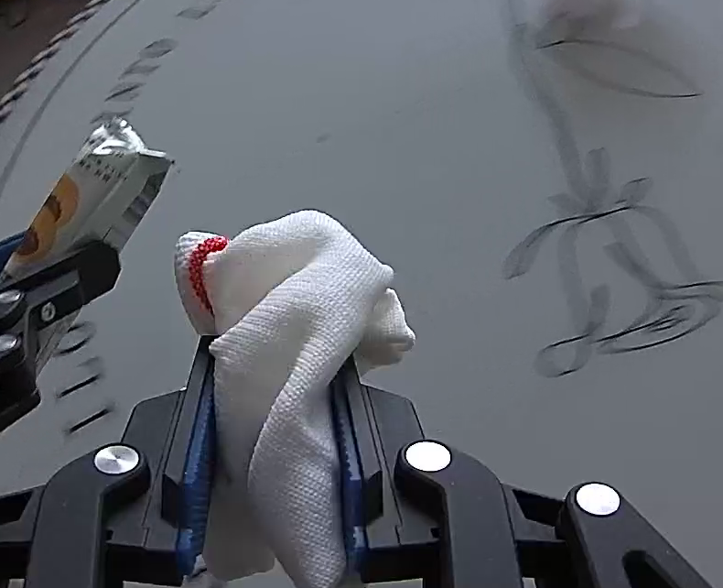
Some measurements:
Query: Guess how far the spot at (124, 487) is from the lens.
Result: roughly 7.3 centimeters
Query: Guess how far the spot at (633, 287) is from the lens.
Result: roughly 21.4 centimeters
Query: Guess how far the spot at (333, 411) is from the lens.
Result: roughly 9.9 centimeters
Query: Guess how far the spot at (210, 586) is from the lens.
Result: roughly 18.3 centimeters
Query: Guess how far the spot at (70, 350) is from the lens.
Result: roughly 23.9 centimeters
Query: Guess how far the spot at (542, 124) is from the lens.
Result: roughly 25.9 centimeters
